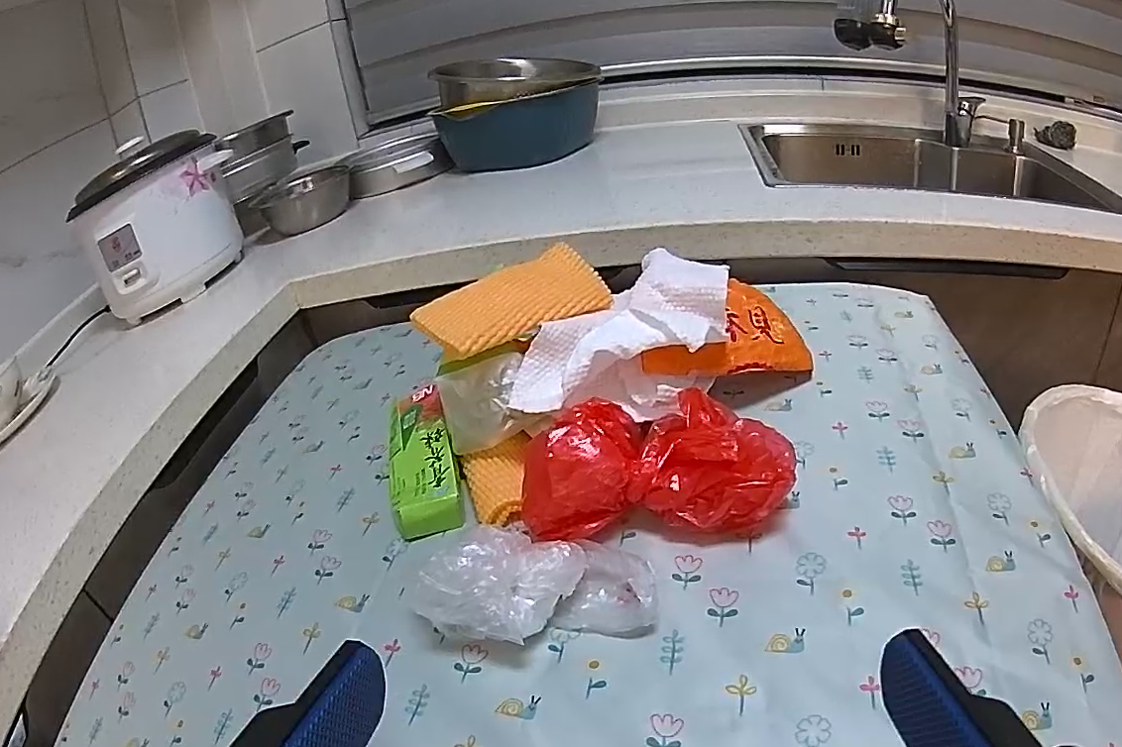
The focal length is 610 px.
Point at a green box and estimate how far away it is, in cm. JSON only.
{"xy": [424, 485], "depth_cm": 39.2}
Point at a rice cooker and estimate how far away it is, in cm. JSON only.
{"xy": [155, 222], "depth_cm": 57.4}
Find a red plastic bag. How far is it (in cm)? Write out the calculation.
Location: (711, 468)
Edges: (647, 437), (778, 507)
Size in the image = sqrt((778 - 647)**2 + (507 - 437)**2) = 149 px
True size ~ 8.1 cm
Depth = focal length * true size / size in the image = 610 * 8.1 / 149 = 33.2 cm
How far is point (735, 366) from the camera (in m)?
0.403
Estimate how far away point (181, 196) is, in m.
0.593
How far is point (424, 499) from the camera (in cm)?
37.6
